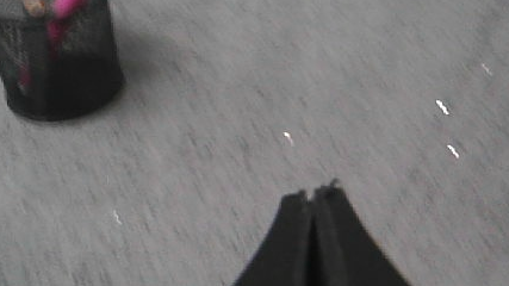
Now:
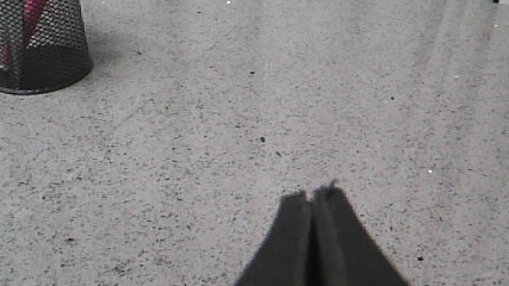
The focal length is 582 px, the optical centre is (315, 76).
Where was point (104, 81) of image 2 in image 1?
[137, 108]
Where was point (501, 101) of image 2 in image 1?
out of view
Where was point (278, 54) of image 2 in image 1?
[331, 73]
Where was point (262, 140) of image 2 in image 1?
hidden
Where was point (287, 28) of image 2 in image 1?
[340, 33]
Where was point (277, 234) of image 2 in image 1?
on the gripper
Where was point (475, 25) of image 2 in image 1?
out of view
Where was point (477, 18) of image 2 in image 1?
out of view
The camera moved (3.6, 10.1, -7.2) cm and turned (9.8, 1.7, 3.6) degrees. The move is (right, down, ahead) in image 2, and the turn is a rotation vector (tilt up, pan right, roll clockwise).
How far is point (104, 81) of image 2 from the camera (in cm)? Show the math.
Same point in image 1: (137, 108)
Lens distortion: small
With the camera's turn undone = (137, 108) rotated by (-9.8, -1.7, -3.6) degrees = (119, 223)
Disparity in y = 223 - 81 = 142 px
Pixels from centre = 223 - 76 = 147 px
Depth = (focal length * move down - pixels from centre * move ahead) / disparity = (582 * 10.1 - 147 * (-7.2)) / 142 = (5878.2 - (-1058.4)) / 142 = 6936.6 / 142 = 48.8 cm
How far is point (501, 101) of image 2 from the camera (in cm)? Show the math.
Same point in image 1: out of view, so can't triangulate
Depth ~ 49.4 cm
